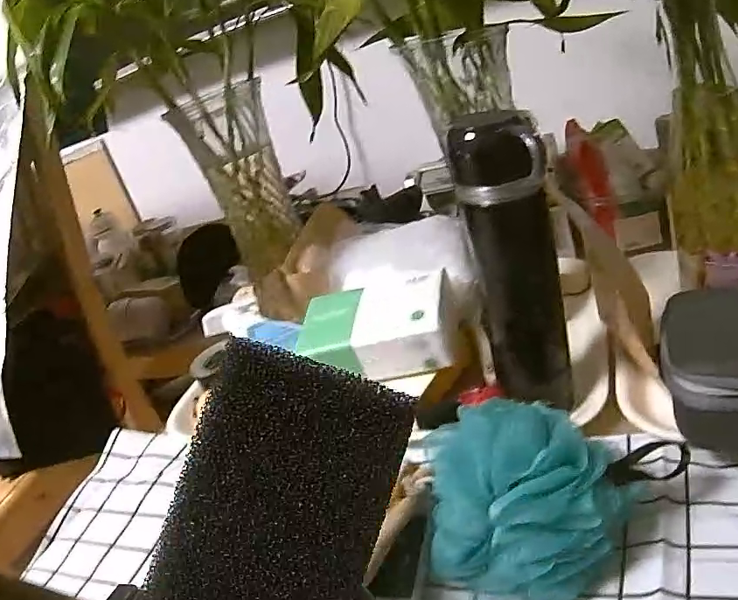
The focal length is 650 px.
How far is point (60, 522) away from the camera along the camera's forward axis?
22.48 inches

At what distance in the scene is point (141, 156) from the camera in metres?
1.385

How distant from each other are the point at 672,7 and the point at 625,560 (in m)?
0.451

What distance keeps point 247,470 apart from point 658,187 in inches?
34.80

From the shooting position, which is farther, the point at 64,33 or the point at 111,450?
the point at 111,450

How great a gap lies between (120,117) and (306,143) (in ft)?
1.461

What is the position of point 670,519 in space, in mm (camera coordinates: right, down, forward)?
(209, 133, 393)

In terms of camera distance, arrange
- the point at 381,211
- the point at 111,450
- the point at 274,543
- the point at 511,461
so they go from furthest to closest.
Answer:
1. the point at 381,211
2. the point at 111,450
3. the point at 511,461
4. the point at 274,543

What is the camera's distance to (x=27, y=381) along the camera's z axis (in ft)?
2.520

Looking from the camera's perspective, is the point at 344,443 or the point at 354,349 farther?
the point at 354,349

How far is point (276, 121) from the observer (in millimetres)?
1245

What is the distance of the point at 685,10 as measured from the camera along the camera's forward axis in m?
0.487

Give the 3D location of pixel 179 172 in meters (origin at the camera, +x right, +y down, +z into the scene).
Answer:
(-0.396, -0.286, 1.371)

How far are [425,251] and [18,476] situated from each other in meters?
0.565

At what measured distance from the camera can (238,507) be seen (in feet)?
0.342

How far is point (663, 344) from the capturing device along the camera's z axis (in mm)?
452

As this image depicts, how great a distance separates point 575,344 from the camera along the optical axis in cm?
60.2
